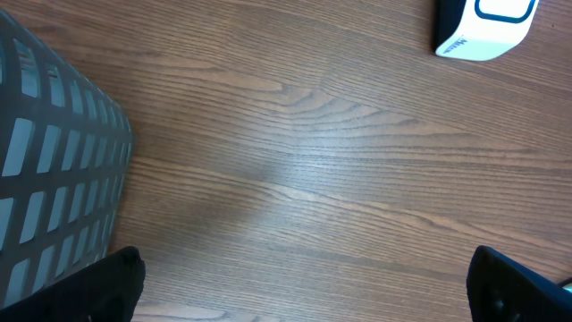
Q1. In this picture, how far from the camera is the spot at <77, 83>?
A1. 18 centimeters

Q2. What's the 3D distance the spot at <307, 280> to the spot at <77, 83>?
A2. 31 centimeters

Q3. Tell me if the spot at <479, 266> is nearer to the camera than 4 centimeters.
A3. No

Q4. The spot at <479, 266> to the spot at <360, 164>, how far?
A4. 29 centimeters

Q5. Calculate the distance from the spot at <56, 185> to the spot at <255, 27>.
A5. 28 centimeters

Q6. How far away does the spot at <255, 27> sit from the point where this was shot?
A6. 35 centimeters

Q7. Depth reading at the spot at <307, 280>?
A7. 36 centimeters

Q8. Identify whichever of the spot at <360, 164> and the spot at <56, 185> lies farther from the camera.
A8. The spot at <360, 164>

